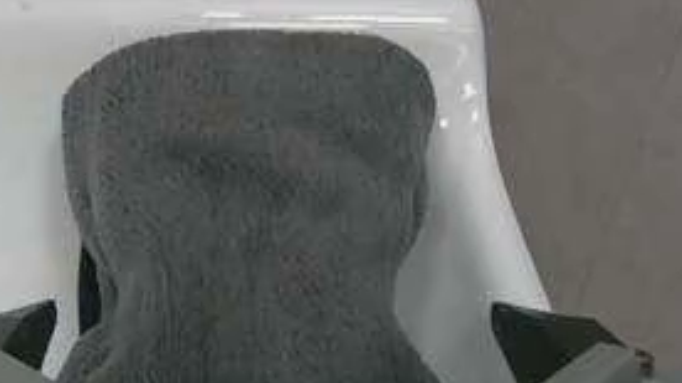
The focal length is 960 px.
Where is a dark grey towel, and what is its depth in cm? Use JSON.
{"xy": [255, 206], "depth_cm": 20.1}
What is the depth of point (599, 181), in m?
0.336
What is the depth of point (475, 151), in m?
0.243
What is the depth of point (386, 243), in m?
0.205
